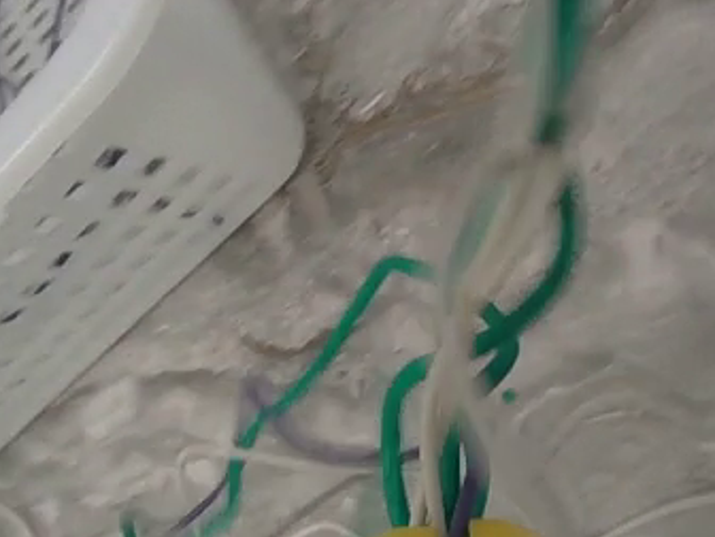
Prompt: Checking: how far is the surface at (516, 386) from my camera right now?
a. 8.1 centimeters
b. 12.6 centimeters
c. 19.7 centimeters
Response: c. 19.7 centimeters

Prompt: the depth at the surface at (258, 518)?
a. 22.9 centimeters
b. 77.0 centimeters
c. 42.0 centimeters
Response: a. 22.9 centimeters

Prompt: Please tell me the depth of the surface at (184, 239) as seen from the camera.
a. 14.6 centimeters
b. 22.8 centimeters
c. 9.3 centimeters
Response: b. 22.8 centimeters

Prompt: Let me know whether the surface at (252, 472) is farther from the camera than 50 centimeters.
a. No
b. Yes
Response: a. No

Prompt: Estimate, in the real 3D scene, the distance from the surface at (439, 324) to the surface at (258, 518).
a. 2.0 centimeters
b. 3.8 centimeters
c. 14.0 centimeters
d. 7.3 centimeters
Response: d. 7.3 centimeters

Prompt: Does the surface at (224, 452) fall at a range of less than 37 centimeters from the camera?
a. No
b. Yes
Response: b. Yes

